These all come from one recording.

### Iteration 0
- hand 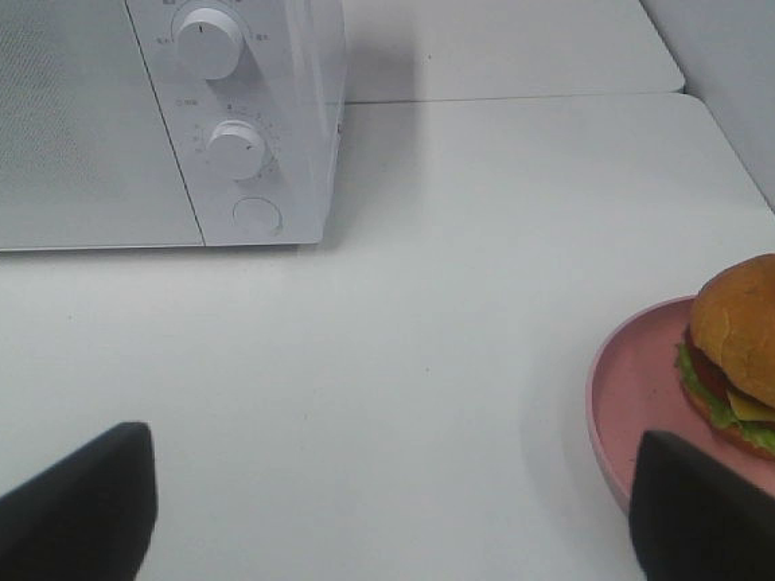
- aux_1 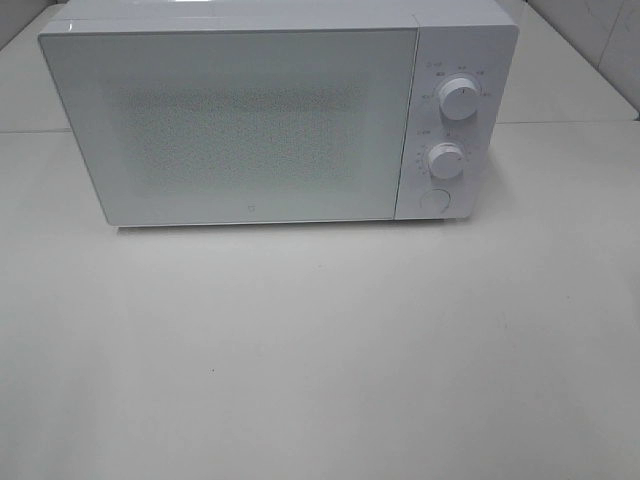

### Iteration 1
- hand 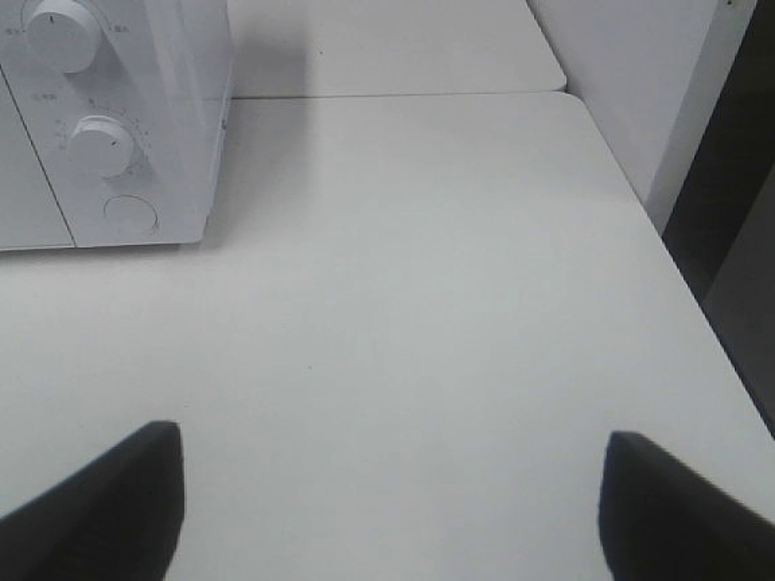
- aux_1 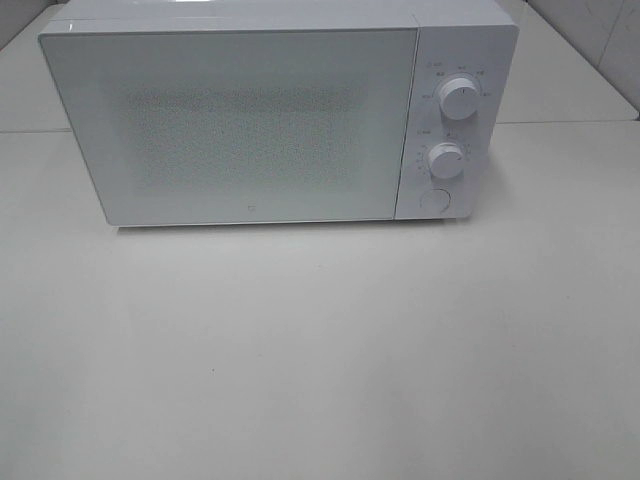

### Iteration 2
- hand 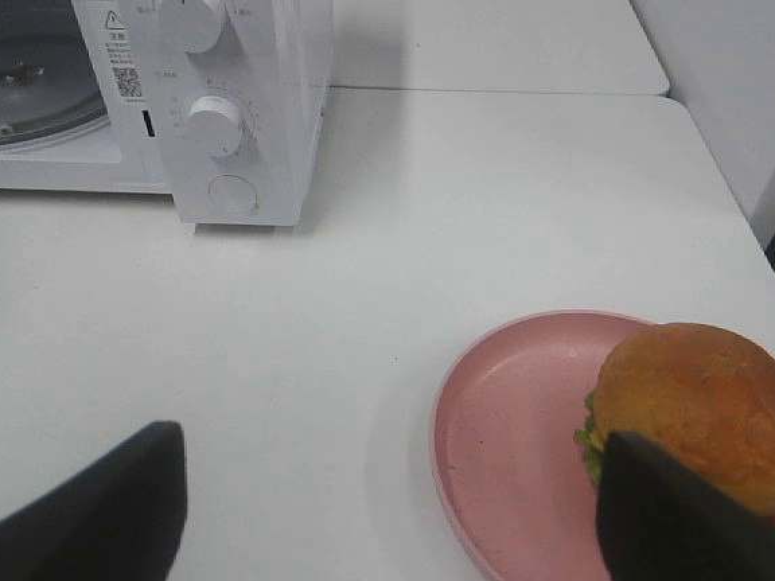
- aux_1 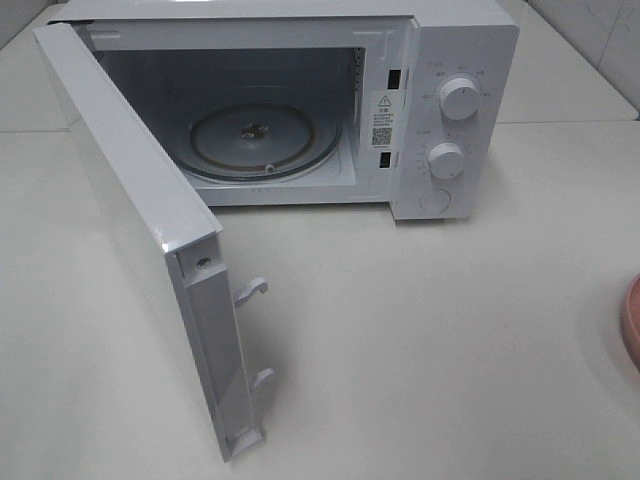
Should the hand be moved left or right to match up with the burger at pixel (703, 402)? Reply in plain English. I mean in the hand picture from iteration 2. Right, I think.
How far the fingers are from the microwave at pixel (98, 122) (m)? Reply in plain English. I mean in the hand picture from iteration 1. I estimate 0.386m.
